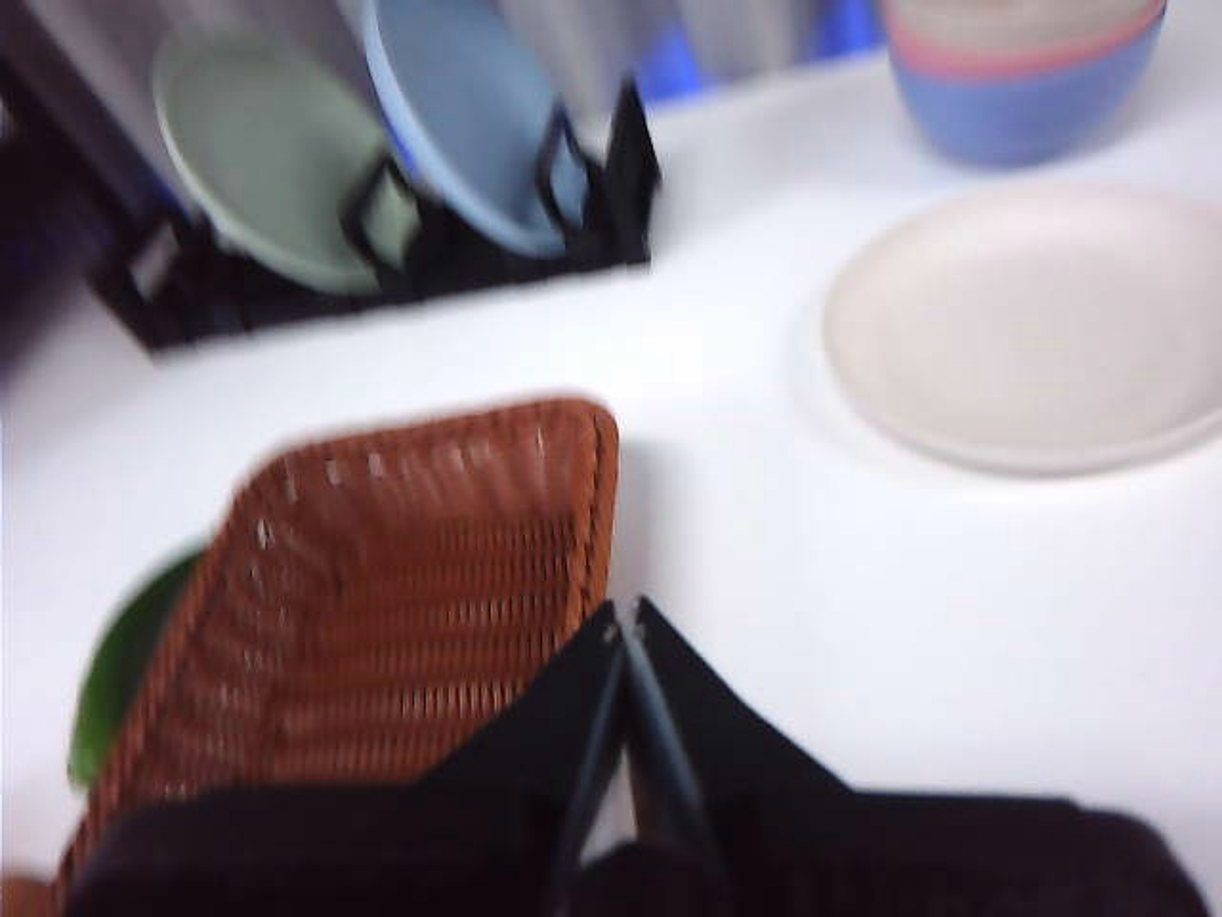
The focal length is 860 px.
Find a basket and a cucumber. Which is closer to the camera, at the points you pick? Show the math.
Basket: at (382, 610), depth ≈ 42.1 cm
Cucumber: at (117, 671), depth ≈ 37.7 cm
Comparison: 37.7 < 42.1
Closer to the camera: cucumber
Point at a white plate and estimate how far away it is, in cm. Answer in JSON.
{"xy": [1032, 325], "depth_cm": 43.6}
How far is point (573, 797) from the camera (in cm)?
8.1
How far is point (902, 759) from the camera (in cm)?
31.9
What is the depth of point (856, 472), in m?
0.413
